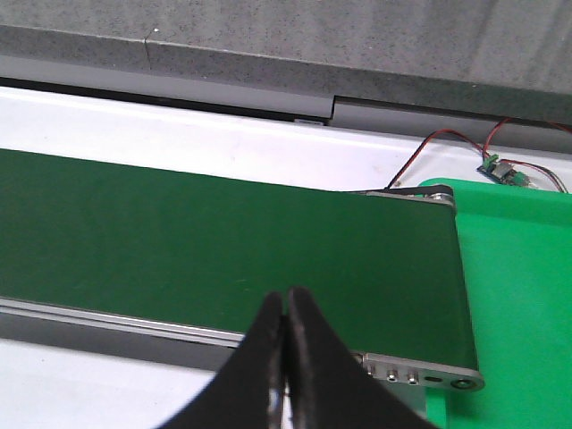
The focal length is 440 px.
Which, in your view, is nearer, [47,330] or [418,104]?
[47,330]

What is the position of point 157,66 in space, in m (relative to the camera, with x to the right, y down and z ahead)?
(-0.151, -0.166, 0.533)

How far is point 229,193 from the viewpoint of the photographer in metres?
0.39

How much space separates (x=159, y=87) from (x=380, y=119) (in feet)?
0.95

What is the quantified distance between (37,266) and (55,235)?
3.0 cm

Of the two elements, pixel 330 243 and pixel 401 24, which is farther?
pixel 401 24

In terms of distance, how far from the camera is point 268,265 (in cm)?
34.3

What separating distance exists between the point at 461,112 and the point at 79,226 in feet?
1.47

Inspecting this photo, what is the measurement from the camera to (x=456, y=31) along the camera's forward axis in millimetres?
574

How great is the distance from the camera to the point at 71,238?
13.74 inches

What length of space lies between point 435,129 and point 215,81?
11.17 inches

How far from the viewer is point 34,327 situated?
0.34 meters

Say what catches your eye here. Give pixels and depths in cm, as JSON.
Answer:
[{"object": "green plate", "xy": [514, 305], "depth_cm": 40.5}]

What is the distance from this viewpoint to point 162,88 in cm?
57.4

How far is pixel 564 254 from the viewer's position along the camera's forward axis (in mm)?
450

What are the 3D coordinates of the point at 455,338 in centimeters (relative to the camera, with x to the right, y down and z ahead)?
(12.0, 9.3, 30.8)

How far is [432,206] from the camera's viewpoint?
0.39 metres

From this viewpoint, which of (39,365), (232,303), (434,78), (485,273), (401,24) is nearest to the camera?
(232,303)
